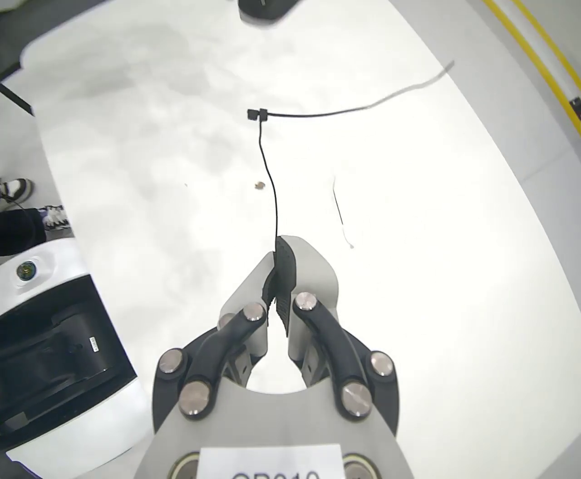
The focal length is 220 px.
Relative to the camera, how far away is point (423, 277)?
0.286 metres

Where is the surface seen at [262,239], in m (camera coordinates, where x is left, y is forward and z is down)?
(0.026, 0.284, -0.003)

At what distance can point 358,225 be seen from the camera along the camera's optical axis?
29.3cm

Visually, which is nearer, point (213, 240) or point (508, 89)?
point (213, 240)

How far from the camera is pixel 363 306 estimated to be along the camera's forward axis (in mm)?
278

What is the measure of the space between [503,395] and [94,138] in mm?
653

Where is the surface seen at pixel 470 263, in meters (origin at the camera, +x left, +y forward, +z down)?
(-0.260, 0.291, 0.027)

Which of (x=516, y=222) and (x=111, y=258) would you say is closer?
(x=111, y=258)

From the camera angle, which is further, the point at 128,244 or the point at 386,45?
the point at 386,45

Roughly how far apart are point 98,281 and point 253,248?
0.188 m

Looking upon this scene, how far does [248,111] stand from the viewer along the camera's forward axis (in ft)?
0.996

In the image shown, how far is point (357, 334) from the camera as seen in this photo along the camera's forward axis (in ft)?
0.894

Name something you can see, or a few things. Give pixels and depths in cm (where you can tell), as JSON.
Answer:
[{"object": "white table", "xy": [431, 281], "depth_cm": 28.6}, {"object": "zip tie", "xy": [263, 115]}]

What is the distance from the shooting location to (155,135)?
0.966ft

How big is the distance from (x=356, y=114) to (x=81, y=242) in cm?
40.7

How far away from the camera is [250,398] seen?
6.2cm

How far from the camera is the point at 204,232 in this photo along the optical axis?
0.281 meters

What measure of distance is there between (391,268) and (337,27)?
39.2cm
